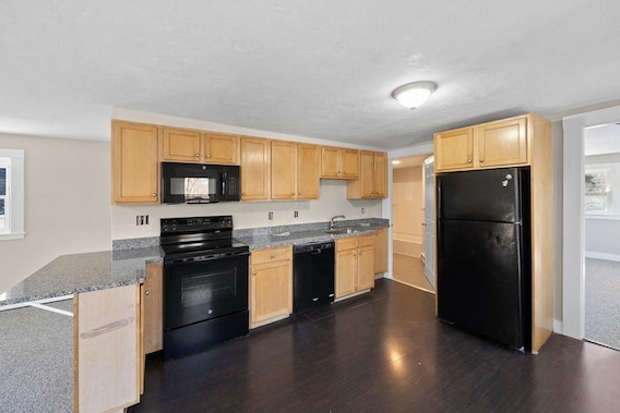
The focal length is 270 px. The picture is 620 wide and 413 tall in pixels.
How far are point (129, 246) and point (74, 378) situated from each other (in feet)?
4.61

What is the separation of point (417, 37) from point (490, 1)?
352 mm

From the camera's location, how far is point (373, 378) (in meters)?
2.22

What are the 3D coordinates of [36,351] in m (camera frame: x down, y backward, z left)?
(1.43, -2.62, 2.70)

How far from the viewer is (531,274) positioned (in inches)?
101

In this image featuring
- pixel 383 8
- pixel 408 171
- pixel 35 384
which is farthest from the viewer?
pixel 408 171

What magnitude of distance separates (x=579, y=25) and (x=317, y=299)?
3321 millimetres

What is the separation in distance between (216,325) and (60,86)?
2462 mm

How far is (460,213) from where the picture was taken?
115 inches

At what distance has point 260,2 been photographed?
1.22 m

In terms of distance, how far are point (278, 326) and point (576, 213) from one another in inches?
134

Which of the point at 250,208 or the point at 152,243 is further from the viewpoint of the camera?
the point at 250,208

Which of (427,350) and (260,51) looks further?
(427,350)

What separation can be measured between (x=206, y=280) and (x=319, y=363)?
1.32 m

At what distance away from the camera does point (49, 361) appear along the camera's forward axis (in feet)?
8.15

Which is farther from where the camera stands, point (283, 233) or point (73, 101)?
point (283, 233)

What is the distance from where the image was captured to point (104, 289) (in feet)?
5.57

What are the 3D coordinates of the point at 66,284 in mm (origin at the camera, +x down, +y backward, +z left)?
(483, -1634, 1497)

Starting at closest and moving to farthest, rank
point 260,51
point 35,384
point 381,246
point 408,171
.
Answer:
point 260,51 → point 35,384 → point 381,246 → point 408,171

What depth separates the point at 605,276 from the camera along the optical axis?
482 centimetres

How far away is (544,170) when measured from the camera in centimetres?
273

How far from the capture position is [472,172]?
2806mm

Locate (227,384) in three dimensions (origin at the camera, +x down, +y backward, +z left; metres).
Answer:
(1.43, -2.16, 0.67)
